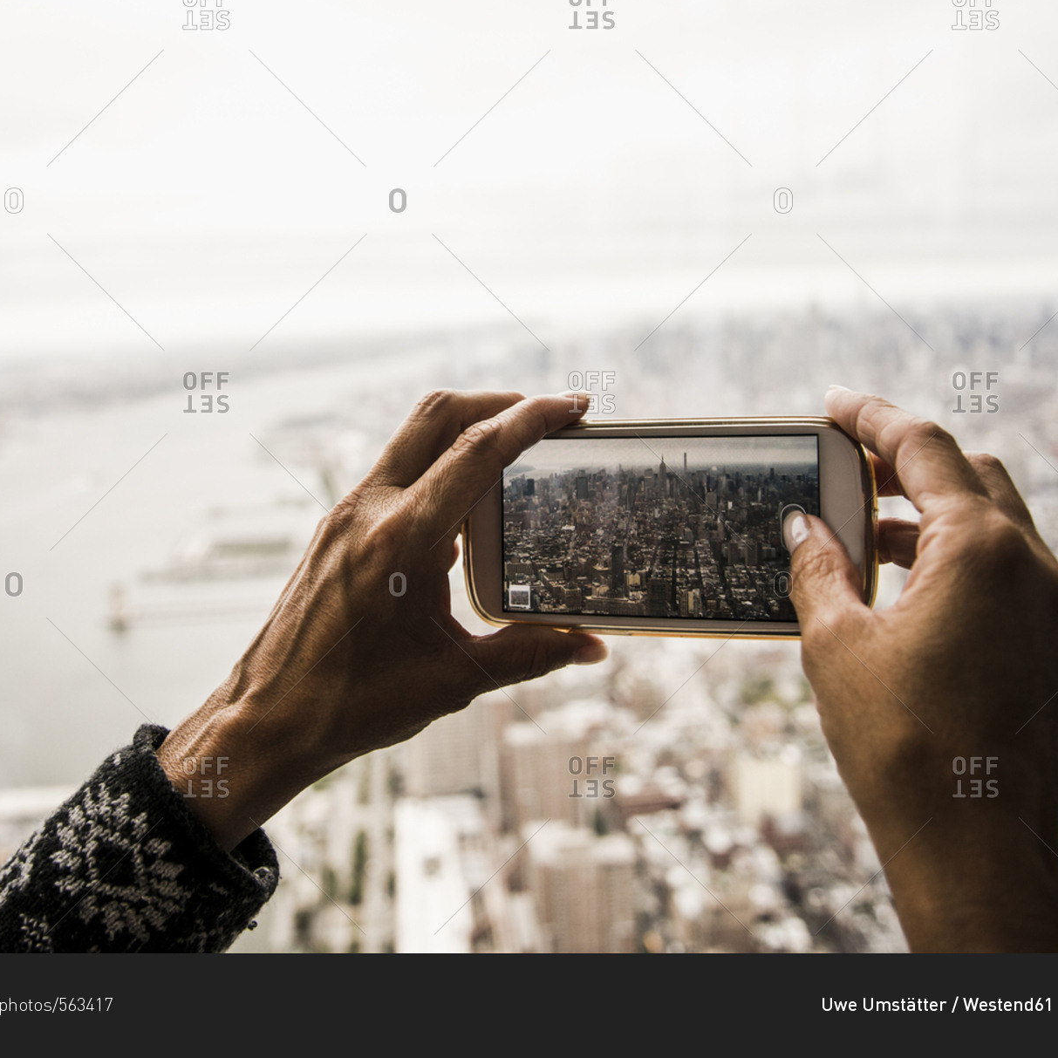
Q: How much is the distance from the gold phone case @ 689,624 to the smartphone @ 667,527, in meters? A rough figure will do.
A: 0.03 meters
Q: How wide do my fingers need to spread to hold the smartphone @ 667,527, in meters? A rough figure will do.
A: 0.07 meters
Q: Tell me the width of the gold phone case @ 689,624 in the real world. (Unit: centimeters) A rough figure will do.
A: 7 centimeters
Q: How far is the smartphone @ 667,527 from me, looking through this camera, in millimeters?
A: 279 millimeters
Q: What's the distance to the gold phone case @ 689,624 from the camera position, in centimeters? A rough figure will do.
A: 28 centimeters
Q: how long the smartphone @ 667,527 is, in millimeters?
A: 138 millimeters
